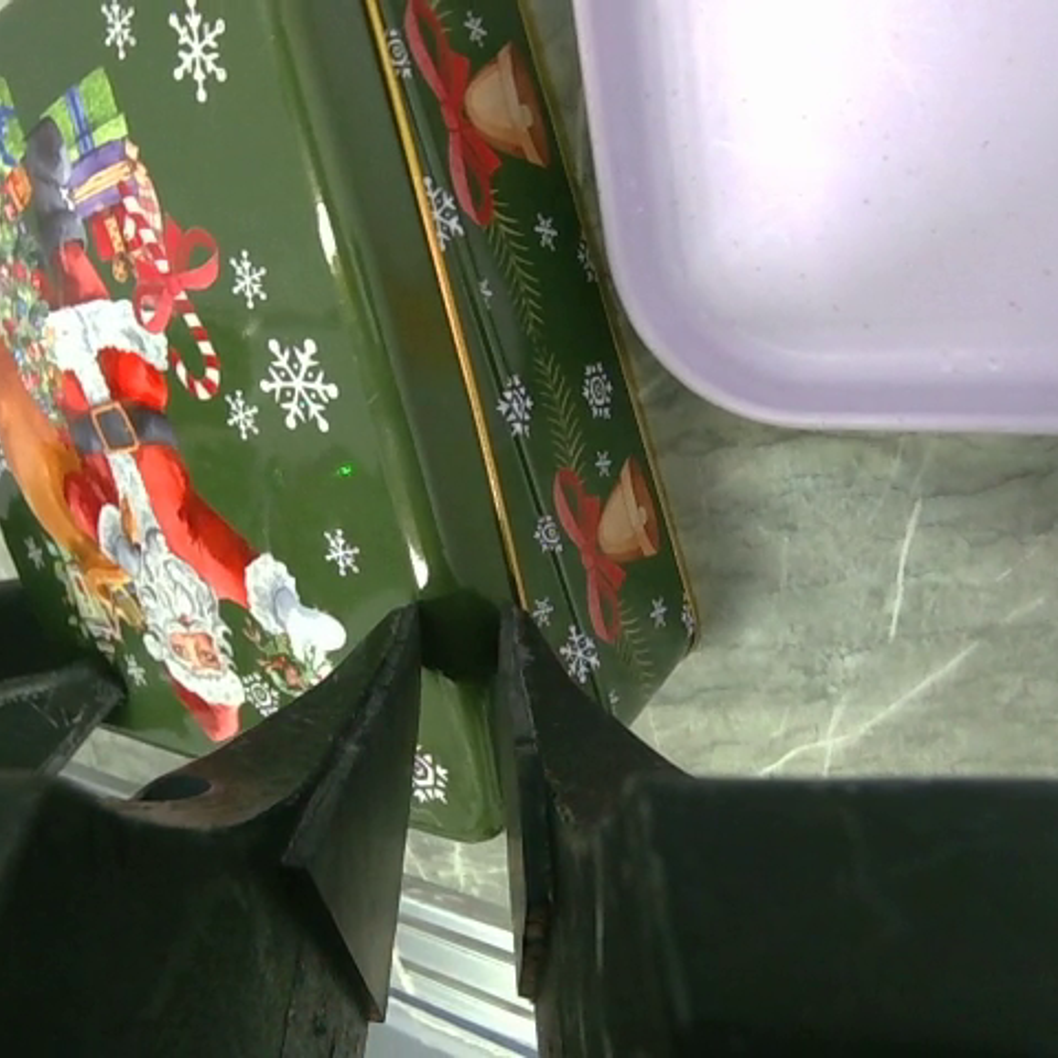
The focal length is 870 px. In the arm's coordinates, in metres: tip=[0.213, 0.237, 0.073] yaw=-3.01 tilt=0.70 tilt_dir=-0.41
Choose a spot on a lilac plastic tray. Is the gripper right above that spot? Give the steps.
Lilac plastic tray: pixel (891, 214)
Where the gripper would land: (458, 631)
Gap right in the picture: about 0.042 m
Gap up in the picture: about 0.064 m
Picture right, in the arm's axes = (cos(yaw), sin(yaw)) = (cos(-3.01), sin(-3.01)) = (-0.991, -0.131)
Picture up, in the arm's axes = (-sin(yaw), cos(yaw)) = (0.131, -0.991)
Move = gap right * picture right + gap up * picture up = 0.042 * (-0.991, -0.131) + 0.064 * (0.131, -0.991) = (-0.033, -0.069) m
Goal = tip + move = (0.213, 0.237) + (-0.033, -0.069) = (0.180, 0.168) m
Length of the move = sqrt((-0.033)^2 + (-0.069)^2) = 0.076 m
Lined up (within 0.02 m)? 0.076 >= 0.02, so no
